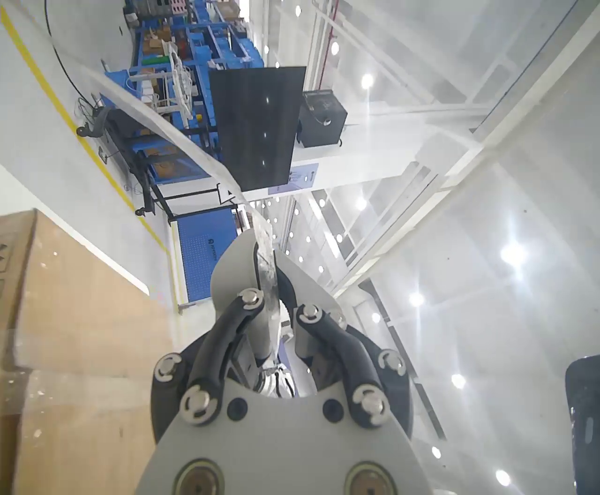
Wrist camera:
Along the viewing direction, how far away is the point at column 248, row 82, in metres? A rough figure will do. about 1.8 m
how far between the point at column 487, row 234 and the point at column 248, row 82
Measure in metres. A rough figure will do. about 4.6 m
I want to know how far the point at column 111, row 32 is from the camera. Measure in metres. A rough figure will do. about 2.6 m
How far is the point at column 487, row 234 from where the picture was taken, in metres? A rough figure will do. about 3.9 m
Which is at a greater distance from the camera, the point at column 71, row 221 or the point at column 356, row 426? the point at column 71, row 221
